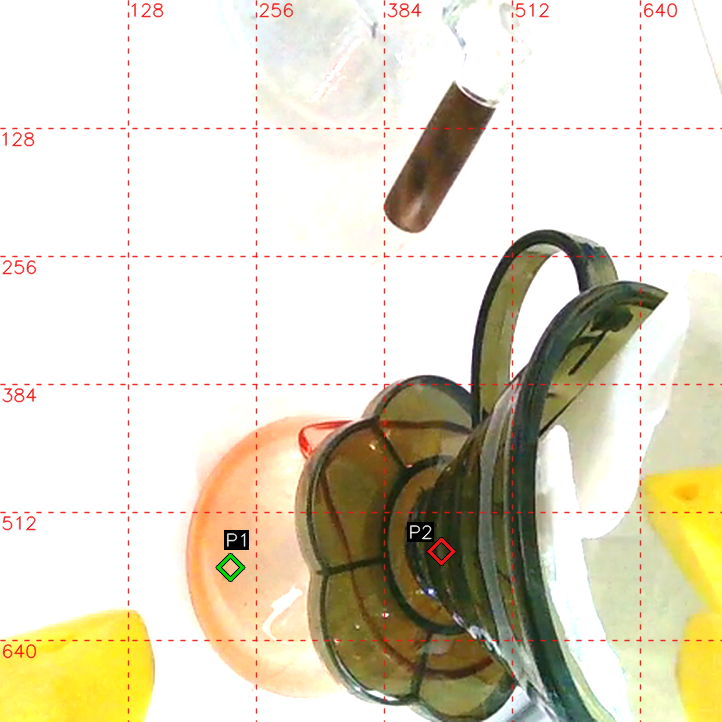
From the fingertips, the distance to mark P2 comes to 2.2 in.
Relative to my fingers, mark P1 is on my left.
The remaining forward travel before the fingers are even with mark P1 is 4.5 in.
